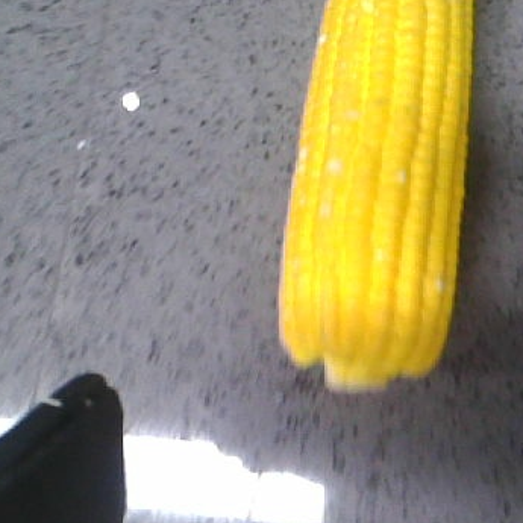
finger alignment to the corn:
0 cm right; 1 cm up.
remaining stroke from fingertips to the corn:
10 cm.
